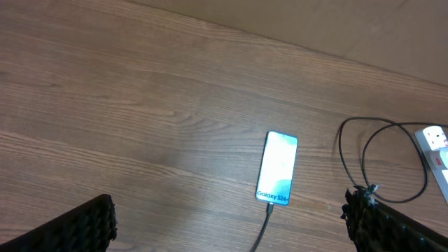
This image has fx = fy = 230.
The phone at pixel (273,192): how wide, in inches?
2.9 inches.
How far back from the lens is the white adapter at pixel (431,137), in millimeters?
567 millimeters.
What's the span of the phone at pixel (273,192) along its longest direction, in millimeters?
157 millimeters.
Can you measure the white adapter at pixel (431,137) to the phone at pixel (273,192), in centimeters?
43.5 centimeters.
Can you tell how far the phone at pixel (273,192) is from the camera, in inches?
19.7 inches.
